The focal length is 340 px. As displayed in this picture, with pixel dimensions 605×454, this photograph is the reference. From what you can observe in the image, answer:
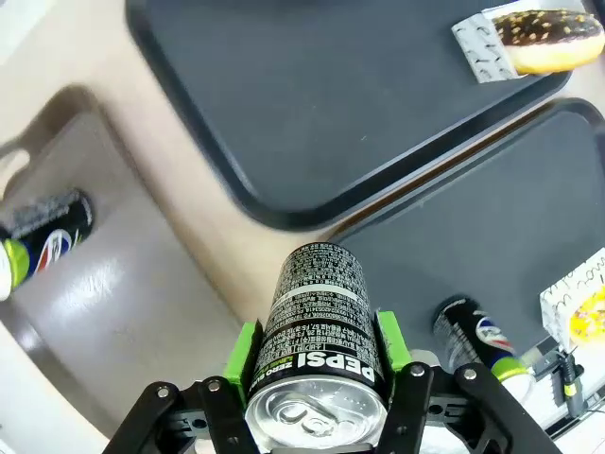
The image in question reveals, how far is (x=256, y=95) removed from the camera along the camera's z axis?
23.6 cm

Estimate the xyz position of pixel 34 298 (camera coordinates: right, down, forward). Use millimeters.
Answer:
(-302, 75, 297)

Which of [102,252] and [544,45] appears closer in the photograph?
[544,45]

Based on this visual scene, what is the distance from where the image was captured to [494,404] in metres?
0.080

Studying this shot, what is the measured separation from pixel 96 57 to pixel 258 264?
0.226 meters

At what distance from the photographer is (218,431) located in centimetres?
8.0

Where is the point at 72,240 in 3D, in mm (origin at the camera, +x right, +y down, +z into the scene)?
(-184, 7, 231)

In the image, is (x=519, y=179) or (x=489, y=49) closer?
(x=489, y=49)

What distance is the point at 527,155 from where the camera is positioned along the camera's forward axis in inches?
9.82

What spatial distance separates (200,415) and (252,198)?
0.612 ft

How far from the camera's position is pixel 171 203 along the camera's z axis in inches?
10.43

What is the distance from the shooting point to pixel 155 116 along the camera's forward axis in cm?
24.1

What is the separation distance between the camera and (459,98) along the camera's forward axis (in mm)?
236

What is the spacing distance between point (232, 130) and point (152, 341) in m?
0.219

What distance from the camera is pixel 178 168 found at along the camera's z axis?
0.256 meters

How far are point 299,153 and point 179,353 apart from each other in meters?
0.225

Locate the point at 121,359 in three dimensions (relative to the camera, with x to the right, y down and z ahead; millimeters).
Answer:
(-197, 139, 319)

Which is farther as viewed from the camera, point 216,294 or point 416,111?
point 216,294

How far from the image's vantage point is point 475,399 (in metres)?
0.086

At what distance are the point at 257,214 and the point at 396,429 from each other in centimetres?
20.7

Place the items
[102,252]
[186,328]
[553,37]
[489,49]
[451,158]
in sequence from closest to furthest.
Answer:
1. [553,37]
2. [489,49]
3. [451,158]
4. [102,252]
5. [186,328]

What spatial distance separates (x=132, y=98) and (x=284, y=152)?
0.131 metres

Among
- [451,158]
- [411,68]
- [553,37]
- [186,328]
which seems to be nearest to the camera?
[553,37]
